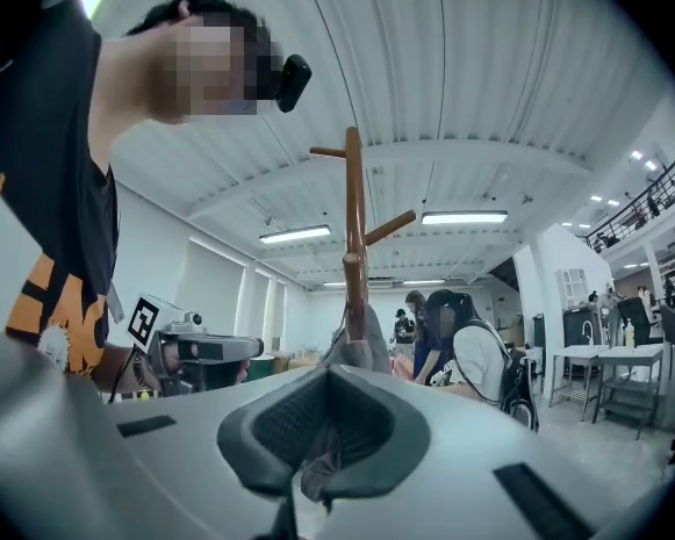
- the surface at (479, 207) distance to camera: 2.19 m
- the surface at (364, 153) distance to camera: 1.52 m
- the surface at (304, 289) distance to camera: 5.37 m
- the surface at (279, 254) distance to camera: 3.91 m
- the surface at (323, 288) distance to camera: 5.26 m
